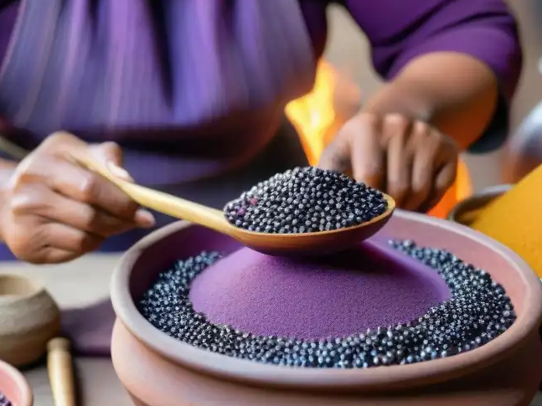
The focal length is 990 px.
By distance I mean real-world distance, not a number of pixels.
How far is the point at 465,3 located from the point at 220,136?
0.36 m

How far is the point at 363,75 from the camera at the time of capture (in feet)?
10.2

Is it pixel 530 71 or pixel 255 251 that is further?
pixel 530 71

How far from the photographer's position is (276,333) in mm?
703

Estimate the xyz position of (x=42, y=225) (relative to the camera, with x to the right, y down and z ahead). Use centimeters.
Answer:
(-21, 2, 92)

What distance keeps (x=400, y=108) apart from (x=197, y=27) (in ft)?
0.87

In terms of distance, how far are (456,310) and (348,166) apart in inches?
10.7

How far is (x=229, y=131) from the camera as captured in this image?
4.12ft

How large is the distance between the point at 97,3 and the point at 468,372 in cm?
72

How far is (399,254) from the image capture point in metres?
0.84

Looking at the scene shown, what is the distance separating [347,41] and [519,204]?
254 centimetres

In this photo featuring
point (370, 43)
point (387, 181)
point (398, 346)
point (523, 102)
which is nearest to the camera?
point (398, 346)

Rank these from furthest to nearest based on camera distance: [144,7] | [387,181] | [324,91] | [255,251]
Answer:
[324,91] > [144,7] > [387,181] > [255,251]

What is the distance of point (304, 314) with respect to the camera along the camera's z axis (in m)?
0.71

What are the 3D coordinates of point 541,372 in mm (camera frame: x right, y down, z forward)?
(194, 121, 713)

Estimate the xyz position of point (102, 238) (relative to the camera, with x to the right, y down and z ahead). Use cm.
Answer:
(-16, 3, 92)

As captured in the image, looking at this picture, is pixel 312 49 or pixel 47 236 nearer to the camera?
pixel 47 236

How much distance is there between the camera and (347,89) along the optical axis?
90.1 inches

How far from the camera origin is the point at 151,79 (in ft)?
3.84

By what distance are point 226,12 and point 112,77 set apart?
16 cm

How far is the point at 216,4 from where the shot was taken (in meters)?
1.19

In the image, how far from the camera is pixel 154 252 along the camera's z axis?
2.78 ft
